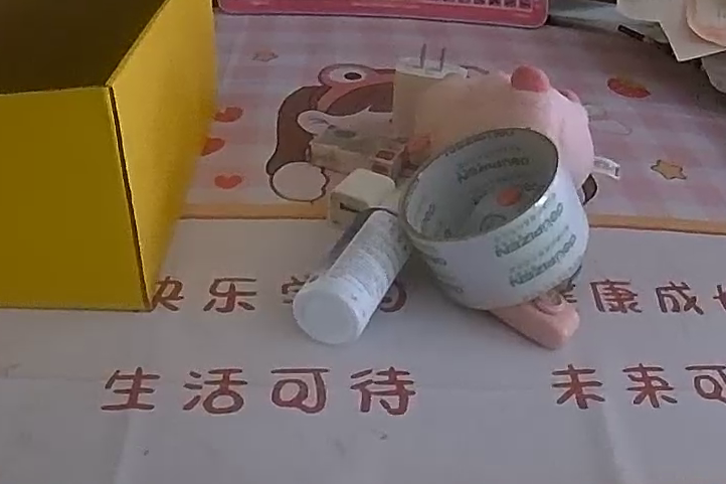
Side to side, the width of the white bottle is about 2.8 cm.
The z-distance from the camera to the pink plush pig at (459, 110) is 40.4 cm.
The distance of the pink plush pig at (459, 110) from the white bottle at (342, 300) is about 15.4 cm.
